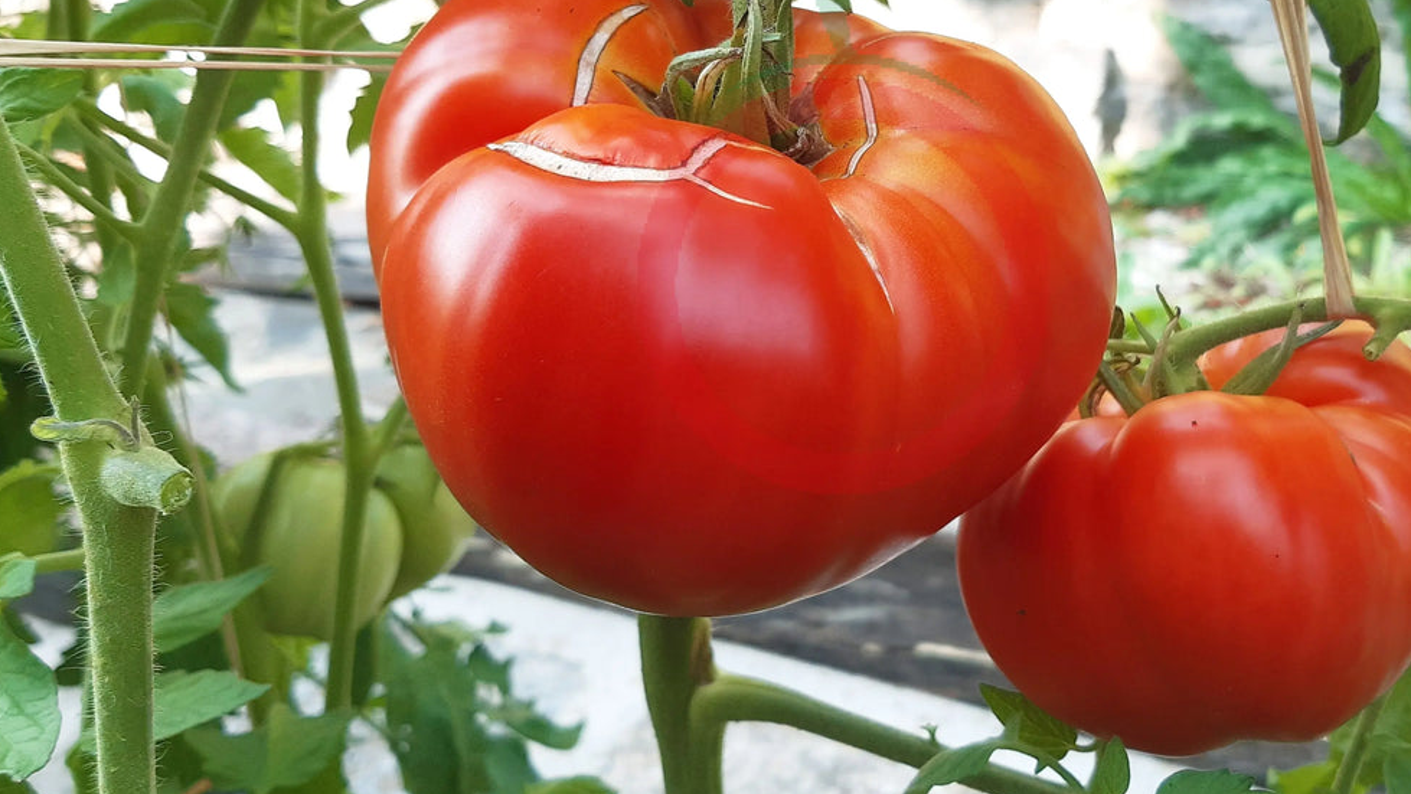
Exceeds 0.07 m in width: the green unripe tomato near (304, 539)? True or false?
false
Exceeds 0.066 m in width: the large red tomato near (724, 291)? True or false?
true
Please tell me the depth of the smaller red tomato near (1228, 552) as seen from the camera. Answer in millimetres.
The depth is 396 mm.
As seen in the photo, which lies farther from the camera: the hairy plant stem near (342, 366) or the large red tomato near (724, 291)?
The more distant is the hairy plant stem.
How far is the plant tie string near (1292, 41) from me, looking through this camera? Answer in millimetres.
Roughly 396 mm from the viewpoint.
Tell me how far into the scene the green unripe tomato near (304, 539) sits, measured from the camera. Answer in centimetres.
The depth is 59.4 cm.
